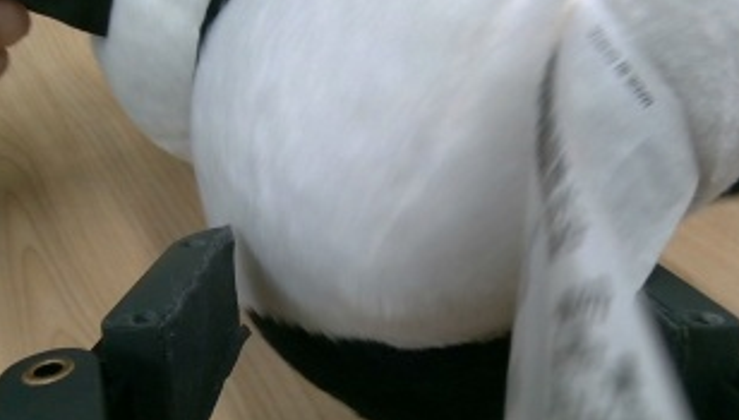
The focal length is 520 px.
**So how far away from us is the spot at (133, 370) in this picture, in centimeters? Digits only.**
6.5

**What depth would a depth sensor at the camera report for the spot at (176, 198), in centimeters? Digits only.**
26.7

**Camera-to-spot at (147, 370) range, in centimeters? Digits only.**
6.5

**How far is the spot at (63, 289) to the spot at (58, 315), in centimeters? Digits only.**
1.5

